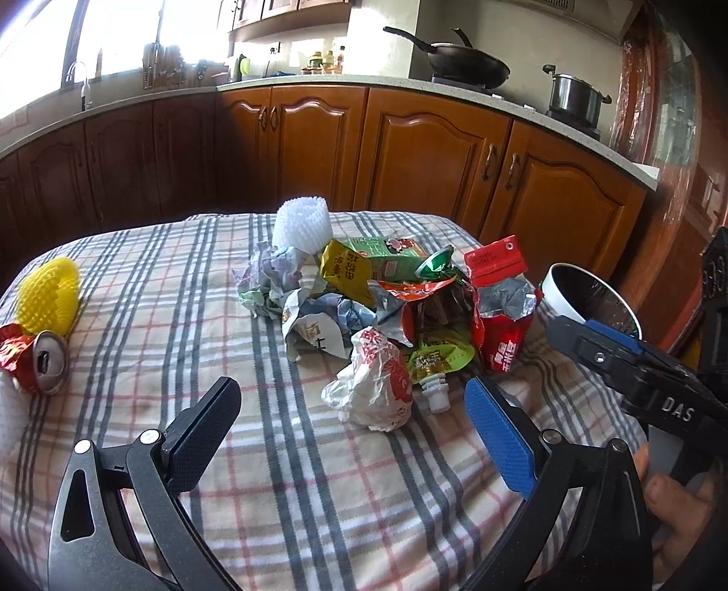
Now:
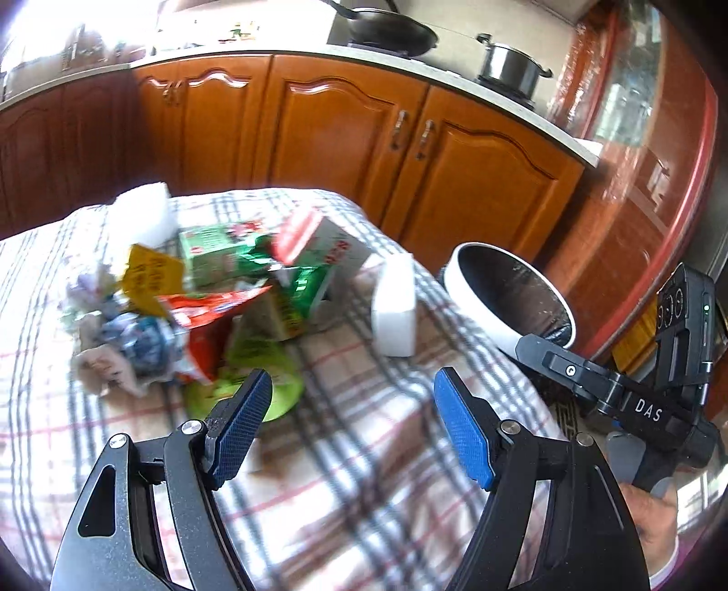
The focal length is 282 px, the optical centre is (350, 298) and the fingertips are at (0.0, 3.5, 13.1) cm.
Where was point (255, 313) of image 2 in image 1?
[428, 302]
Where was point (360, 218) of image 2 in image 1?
[474, 240]
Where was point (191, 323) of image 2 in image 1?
[405, 299]
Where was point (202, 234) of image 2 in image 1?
[366, 243]
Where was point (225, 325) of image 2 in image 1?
[416, 306]
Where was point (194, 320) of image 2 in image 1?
[406, 297]
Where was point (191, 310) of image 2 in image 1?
[399, 292]
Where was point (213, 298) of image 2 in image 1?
[405, 286]
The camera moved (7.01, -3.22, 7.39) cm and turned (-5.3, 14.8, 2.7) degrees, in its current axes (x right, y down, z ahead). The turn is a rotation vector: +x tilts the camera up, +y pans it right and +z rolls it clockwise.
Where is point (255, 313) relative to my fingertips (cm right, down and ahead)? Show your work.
Match in image 1: (428, 302)
Lens distortion: too large to triangulate
Depth by eye ~ 18.5 cm
Right of the camera ~ -6.5 cm
Down from the camera ~ 1.0 cm
From the fingertips = (right, down, depth) - fingertips = (-6.5, 1.0, 18.5) - (0.0, 3.5, 13.1) = (-6.5, -2.5, 5.4) cm
Would the fingertips close on that exact spot? no
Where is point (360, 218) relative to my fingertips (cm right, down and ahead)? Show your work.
Match in image 1: (474, 240)
Lens distortion: too large to triangulate
Depth by eye ~ 35.8 cm
Right of the camera ~ 1.3 cm
Down from the camera ~ -10.4 cm
From the fingertips = (right, down, depth) - fingertips = (1.3, -10.4, 35.8) - (0.0, 3.5, 13.1) = (1.3, -13.9, 22.7) cm
Would the fingertips close on that exact spot? no
